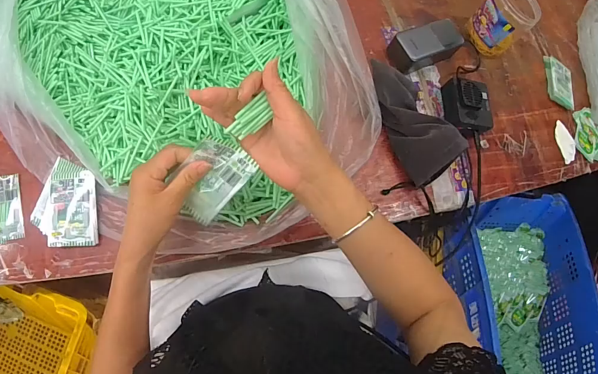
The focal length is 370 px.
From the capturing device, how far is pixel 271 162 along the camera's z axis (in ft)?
1.214

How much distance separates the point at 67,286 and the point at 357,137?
2.355 ft

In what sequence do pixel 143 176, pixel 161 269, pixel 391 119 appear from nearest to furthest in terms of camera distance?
1. pixel 143 176
2. pixel 391 119
3. pixel 161 269

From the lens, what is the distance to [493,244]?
33.57 inches

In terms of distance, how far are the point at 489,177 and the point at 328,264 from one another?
0.316 m

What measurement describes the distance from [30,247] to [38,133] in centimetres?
17.0

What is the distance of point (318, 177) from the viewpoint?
35.6cm

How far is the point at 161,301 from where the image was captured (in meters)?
0.541

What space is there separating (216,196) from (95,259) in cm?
21.0

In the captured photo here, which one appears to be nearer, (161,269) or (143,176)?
(143,176)

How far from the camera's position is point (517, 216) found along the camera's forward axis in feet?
2.709

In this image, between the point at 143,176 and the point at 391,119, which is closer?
the point at 143,176

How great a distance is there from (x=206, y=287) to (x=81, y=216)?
0.227m

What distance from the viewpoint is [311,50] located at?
0.464 meters

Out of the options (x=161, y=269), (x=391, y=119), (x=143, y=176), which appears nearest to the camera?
(x=143, y=176)

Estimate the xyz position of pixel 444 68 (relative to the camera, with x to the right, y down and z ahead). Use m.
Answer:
(0.261, -0.203, 0.582)

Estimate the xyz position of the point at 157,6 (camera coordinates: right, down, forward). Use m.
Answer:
(-0.188, -0.262, 0.448)

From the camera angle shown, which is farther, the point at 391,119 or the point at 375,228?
the point at 391,119

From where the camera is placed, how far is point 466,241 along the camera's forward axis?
683mm

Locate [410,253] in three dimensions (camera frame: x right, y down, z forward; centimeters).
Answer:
(12.0, 6.8, 37.3)

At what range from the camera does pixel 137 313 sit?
0.359 meters

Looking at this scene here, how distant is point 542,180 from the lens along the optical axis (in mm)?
585

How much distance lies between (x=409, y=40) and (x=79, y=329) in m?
0.746
